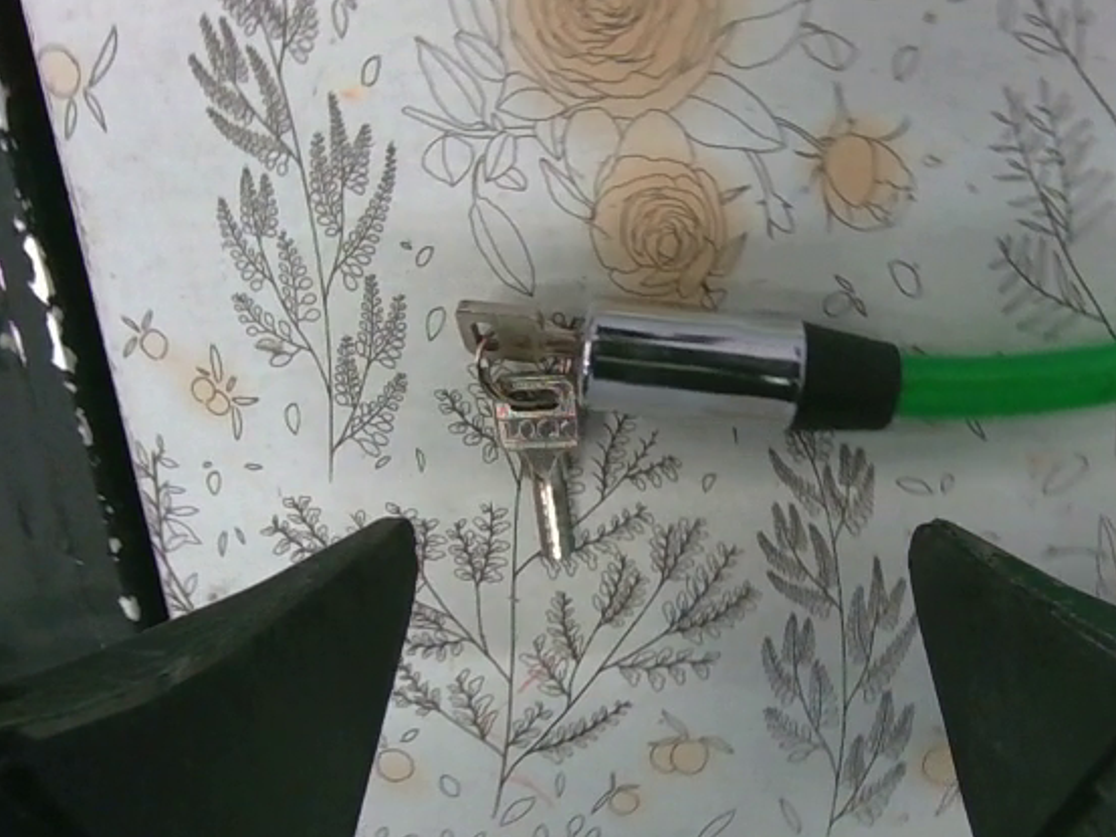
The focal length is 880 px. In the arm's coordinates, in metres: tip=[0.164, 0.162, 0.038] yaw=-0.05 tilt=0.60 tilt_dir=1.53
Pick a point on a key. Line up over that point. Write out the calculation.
Key: pixel (535, 414)
Going straight down, the gripper lands at: (664, 474)
Error right in the picture ~ -0.026 m
Error up in the picture ~ 0.014 m
Picture right, in the arm's axes = (cos(yaw), sin(yaw)) = (cos(-0.05), sin(-0.05)) = (0.999, -0.050)
Picture up, in the arm's axes = (-sin(yaw), cos(yaw)) = (0.050, 0.999)
Move = error right * picture right + error up * picture up = -0.026 * (0.999, -0.050) + 0.014 * (0.050, 0.999) = (-0.025, 0.015) m
Target = tip + move = (0.164, 0.162) + (-0.025, 0.015) = (0.139, 0.177) m
Length of the move = sqrt((-0.025)**2 + 0.015**2) = 0.029 m
Lined up already (within 0.02 m)? 0.029 >= 0.02, so no
